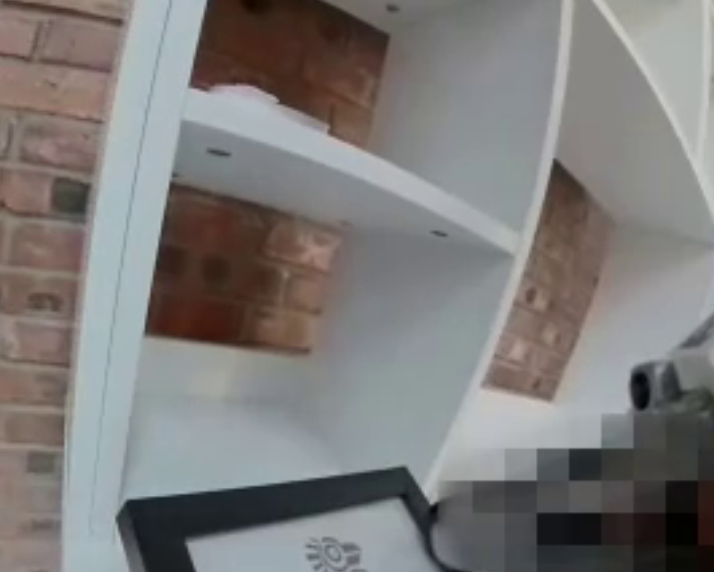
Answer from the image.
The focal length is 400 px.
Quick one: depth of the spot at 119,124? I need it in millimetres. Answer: ~161 mm
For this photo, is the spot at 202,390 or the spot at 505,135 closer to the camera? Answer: the spot at 505,135
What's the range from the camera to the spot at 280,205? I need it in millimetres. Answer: ~430 mm
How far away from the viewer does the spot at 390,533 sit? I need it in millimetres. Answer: ~143 mm
